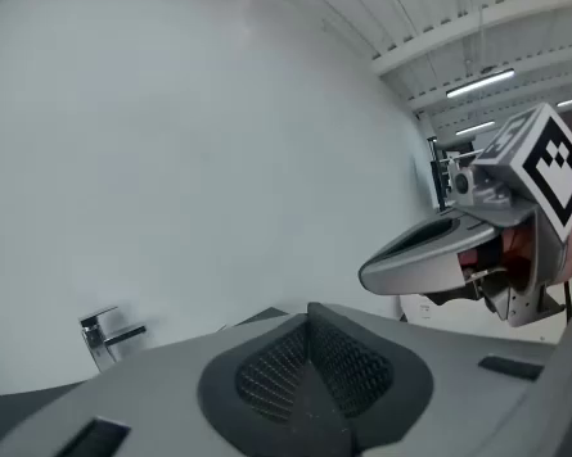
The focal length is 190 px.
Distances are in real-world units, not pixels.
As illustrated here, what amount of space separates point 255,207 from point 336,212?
1.580ft

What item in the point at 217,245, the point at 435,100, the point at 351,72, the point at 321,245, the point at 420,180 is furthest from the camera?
the point at 435,100

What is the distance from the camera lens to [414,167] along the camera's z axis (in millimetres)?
2278

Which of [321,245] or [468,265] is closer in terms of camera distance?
[468,265]

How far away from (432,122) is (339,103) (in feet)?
16.619

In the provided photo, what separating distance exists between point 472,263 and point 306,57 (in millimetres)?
1518

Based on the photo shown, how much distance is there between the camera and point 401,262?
12.0 cm

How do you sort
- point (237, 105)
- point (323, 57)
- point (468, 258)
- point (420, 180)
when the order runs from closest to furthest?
point (468, 258) → point (237, 105) → point (323, 57) → point (420, 180)

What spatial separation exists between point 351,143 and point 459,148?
640.8cm

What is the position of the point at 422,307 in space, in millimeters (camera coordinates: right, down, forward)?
(792, 485, 953)

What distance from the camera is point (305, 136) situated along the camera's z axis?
2.982 feet

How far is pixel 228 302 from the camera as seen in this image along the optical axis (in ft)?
1.923

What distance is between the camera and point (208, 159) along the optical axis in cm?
59.1

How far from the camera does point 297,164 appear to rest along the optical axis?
2.793 feet

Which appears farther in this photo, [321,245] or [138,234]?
[321,245]

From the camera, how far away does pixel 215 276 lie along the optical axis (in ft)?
1.881

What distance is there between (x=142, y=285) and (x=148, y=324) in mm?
105

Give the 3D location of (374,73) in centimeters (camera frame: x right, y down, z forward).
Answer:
(116.8, -209.4, 199.0)

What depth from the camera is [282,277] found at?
724 mm

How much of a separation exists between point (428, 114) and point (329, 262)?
5.315 metres

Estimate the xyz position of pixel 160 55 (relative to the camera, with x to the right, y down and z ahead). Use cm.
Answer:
(-45.0, -57.9, 46.1)

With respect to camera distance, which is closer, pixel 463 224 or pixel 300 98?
pixel 463 224

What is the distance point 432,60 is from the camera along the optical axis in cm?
189.3
